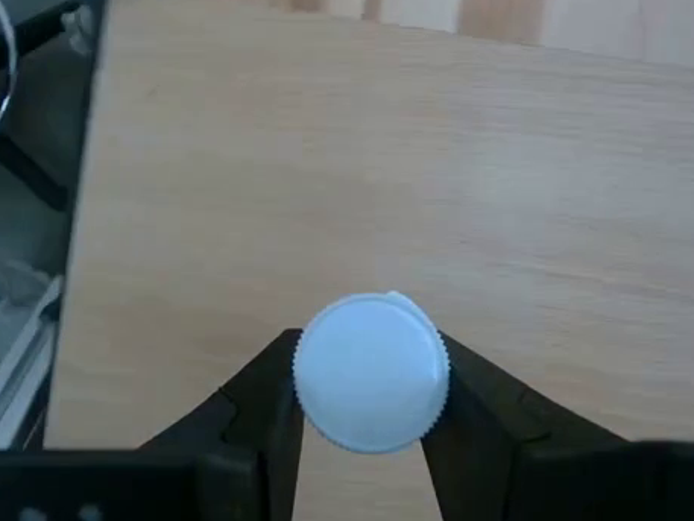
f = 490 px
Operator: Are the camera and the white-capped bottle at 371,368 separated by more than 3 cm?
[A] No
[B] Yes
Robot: B
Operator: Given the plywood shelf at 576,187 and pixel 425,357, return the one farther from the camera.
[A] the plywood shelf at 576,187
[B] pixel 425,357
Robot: A
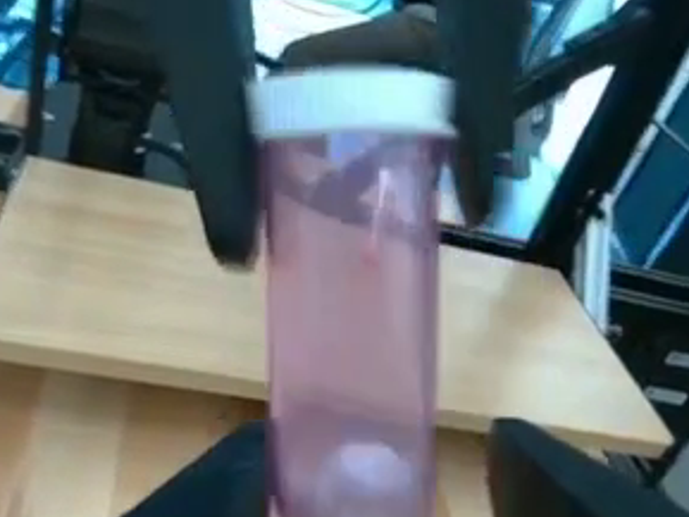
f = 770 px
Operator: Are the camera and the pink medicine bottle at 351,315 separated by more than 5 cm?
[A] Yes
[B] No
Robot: A
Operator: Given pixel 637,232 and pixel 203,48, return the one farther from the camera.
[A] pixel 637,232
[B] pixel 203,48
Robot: A
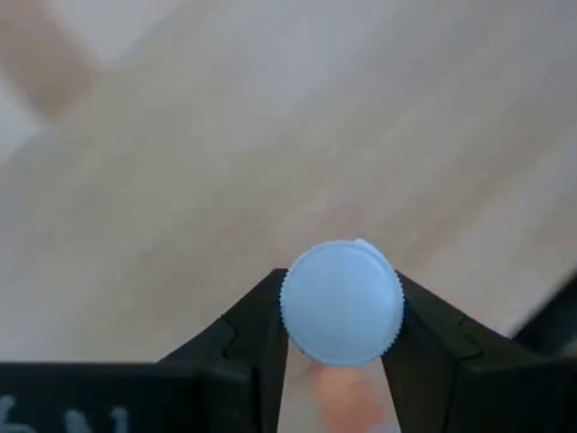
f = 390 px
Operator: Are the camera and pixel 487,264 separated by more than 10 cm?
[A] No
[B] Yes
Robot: B
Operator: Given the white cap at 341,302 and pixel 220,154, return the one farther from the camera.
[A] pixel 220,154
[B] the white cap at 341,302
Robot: A
